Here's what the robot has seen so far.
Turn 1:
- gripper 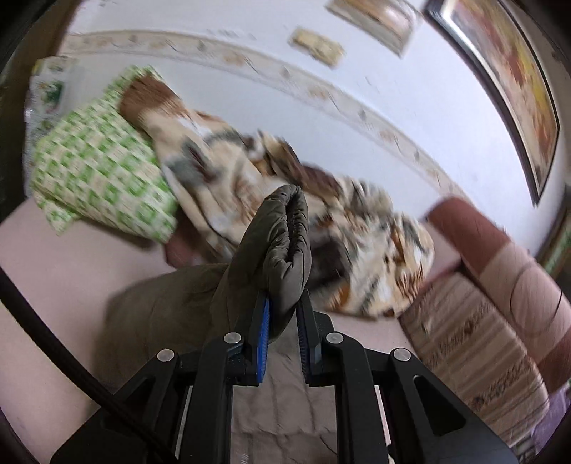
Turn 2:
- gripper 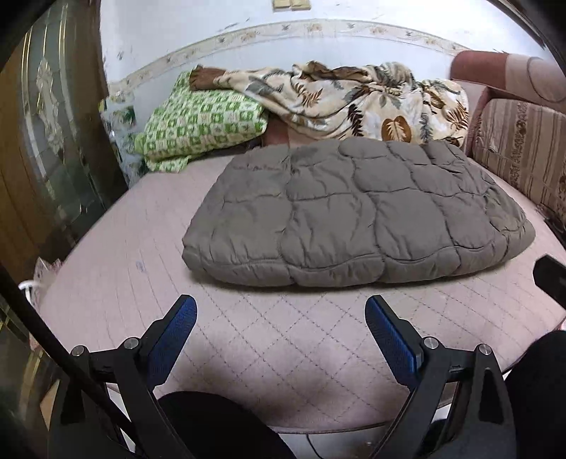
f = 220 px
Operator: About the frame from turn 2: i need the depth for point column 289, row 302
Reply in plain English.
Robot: The distance between the lens and point column 289, row 302 is 24.6 centimetres.
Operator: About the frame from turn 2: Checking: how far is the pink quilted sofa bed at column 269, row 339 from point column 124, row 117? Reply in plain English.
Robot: The actual distance between the pink quilted sofa bed at column 269, row 339 and point column 124, row 117 is close to 113.7 centimetres.
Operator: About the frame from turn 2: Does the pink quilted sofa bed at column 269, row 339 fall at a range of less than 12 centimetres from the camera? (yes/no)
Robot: no
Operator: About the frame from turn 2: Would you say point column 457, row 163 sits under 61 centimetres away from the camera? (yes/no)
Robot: yes
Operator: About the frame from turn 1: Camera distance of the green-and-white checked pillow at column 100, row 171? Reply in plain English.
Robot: The distance between the lens and the green-and-white checked pillow at column 100, row 171 is 32.4 centimetres.
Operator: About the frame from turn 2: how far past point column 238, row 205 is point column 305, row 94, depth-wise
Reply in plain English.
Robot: From the camera, point column 305, row 94 is more distant than point column 238, row 205 by 34.6 centimetres.
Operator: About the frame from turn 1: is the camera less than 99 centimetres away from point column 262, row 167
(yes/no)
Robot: yes
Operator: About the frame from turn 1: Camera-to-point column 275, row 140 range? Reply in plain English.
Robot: The distance from the camera to point column 275, row 140 comes out to 59.6 centimetres.
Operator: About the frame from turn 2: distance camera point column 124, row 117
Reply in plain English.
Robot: Point column 124, row 117 lies at roughly 73.0 centimetres from the camera.
